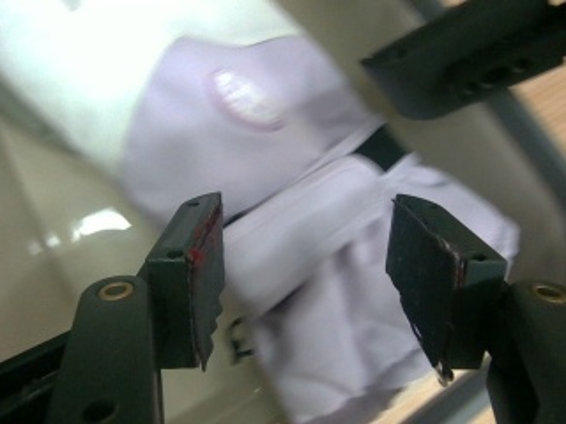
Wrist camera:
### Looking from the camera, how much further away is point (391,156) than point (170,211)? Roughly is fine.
33mm.

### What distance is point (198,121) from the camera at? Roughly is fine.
127mm.

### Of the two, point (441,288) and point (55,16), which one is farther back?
Point (55,16).

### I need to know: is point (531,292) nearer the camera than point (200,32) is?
Yes.

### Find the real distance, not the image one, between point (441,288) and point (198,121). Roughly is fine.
90mm.

